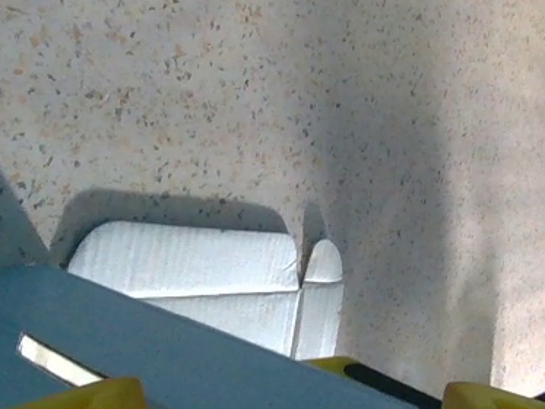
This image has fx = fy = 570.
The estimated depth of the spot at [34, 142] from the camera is 17.4 centimetres.
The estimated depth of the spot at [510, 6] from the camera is 42.9 centimetres.
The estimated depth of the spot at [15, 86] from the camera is 16.8 centimetres.
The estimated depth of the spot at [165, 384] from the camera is 10.8 centimetres.
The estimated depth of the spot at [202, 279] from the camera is 23.2 centimetres.
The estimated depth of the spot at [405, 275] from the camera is 36.1 centimetres.
